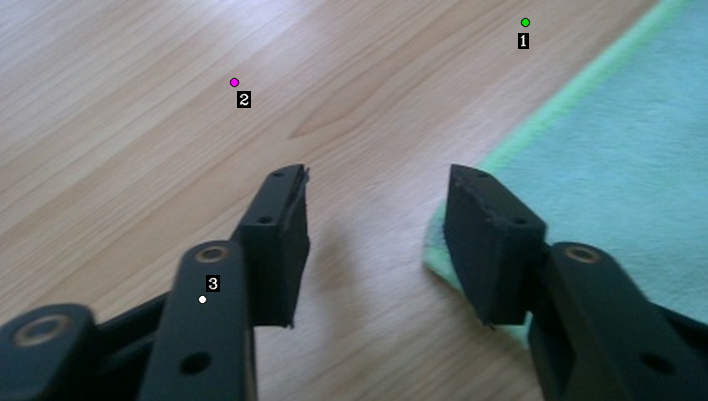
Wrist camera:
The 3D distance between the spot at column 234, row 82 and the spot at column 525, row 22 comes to 122mm.
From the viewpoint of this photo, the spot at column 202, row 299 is 61mm away.
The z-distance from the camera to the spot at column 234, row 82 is 156mm.
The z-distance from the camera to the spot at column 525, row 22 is 144mm.
